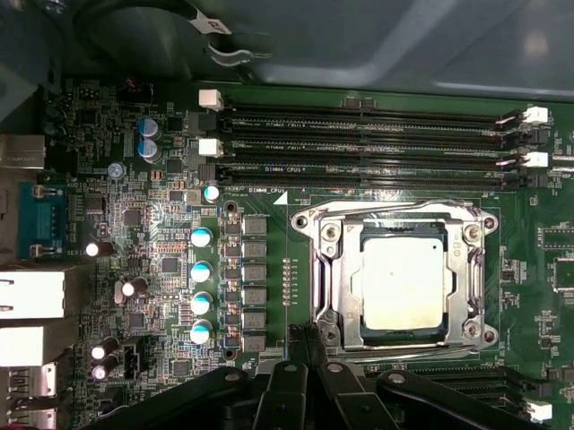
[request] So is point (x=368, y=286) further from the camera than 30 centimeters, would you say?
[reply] Nope
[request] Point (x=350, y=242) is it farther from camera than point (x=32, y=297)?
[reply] Yep
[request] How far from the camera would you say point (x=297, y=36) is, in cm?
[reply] About 13.4 centimeters
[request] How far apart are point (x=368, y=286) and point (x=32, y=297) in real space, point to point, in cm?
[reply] About 13.3 centimeters
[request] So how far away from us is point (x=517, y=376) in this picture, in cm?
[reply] About 16.8 centimeters
